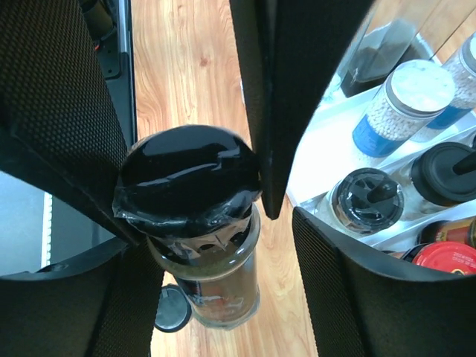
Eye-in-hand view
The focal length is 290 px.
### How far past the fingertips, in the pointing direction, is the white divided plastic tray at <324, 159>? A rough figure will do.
That'd be 8 inches.

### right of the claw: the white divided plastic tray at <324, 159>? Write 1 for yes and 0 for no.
1

